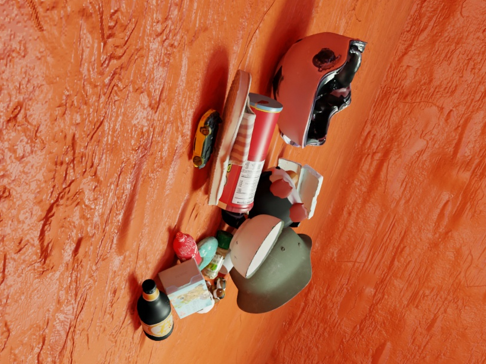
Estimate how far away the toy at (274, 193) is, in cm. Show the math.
Opposite edges: (254, 196), (309, 212)
Physical span ≈ 14.0 cm
Span in the image = √((309 - 254)² + (212 - 196)²) = 57 px
Focal length ≈ 550 px
Depth = focal length · physical span / span in the image = 550 · 14.0 / 57 = 135.1 cm
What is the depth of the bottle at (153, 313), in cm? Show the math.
Opposite edges: (146, 279), (162, 340)
Physical span ≈ 11.2 cm
Span in the image = √((162 - 146)² + (340 - 279)²) = 63 px
Depth = focal length · physical span / span in the image = 550 · 11.2 / 63 = 97.8 cm
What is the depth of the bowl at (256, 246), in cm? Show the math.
Opposite edges: (276, 217), (239, 273)
Physical span ≈ 15.1 cm
Span in the image = √((276 - 239)² + (273 - 217)²) = 67 px
Depth = focal length · physical span / span in the image = 550 · 15.1 / 67 = 124.0 cm
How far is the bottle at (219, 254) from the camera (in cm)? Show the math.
Opposite edges: (227, 231), (208, 279)
Physical span ≈ 11.6 cm
Span in the image = √((227 - 208)² + (279 - 231)²) = 52 px
Depth = focal length · physical span / span in the image = 550 · 11.6 / 52 = 122.7 cm
